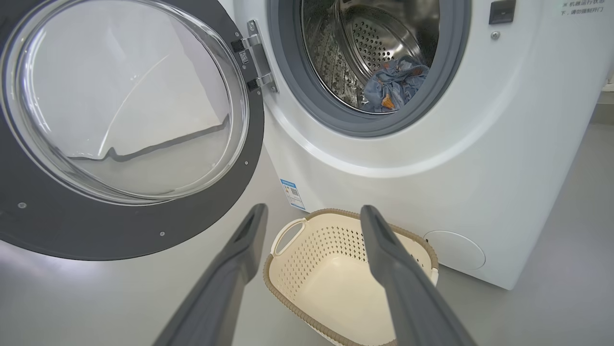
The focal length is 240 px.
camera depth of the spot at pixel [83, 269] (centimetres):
76.7
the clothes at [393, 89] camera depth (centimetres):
49.2
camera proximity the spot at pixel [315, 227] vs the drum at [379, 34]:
spot at pixel [315, 227]
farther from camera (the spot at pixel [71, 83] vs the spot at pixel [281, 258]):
spot at pixel [281, 258]
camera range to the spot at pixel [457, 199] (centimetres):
36.2
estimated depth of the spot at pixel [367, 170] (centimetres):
46.1
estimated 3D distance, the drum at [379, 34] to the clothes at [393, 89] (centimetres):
22.4
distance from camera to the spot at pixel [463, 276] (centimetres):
45.8
